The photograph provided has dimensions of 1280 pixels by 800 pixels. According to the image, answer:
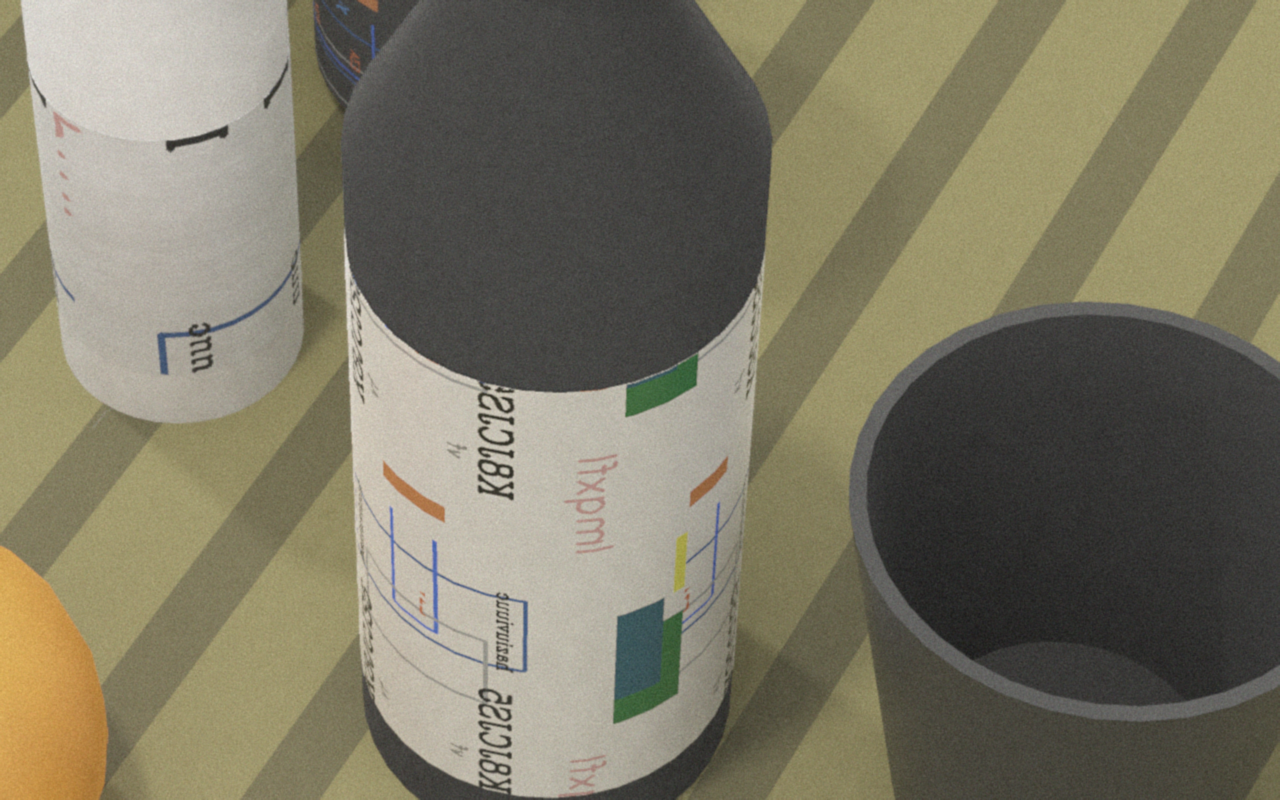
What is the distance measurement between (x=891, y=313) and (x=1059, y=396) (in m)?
0.10

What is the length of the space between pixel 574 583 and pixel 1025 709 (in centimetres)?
7.9

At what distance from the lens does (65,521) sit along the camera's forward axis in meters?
0.82

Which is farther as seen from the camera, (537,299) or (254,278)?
(254,278)

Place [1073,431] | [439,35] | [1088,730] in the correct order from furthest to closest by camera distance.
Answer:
[1073,431] > [1088,730] > [439,35]

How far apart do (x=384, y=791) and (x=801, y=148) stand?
180 millimetres

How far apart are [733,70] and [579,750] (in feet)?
0.47

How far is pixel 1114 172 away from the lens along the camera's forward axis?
0.89m

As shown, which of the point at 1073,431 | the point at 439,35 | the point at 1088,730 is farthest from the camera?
the point at 1073,431

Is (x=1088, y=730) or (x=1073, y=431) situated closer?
(x=1088, y=730)

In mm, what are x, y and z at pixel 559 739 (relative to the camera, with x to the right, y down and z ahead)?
(-14, 60, 756)

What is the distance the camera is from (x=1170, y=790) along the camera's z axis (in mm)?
728

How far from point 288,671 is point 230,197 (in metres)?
0.09

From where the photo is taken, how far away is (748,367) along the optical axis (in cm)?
71.1

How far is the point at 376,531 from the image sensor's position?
737mm

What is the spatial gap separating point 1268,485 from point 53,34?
0.757 ft

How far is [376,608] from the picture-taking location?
0.76 meters

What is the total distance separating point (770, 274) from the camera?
2.852ft

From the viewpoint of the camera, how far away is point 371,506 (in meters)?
0.73

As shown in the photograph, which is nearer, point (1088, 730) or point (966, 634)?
point (1088, 730)

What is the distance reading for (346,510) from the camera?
0.83 meters

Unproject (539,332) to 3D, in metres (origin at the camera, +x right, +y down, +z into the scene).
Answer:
(-0.016, -0.011, 0.669)

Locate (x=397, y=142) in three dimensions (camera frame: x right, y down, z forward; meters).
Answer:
(-0.038, -0.040, 0.667)
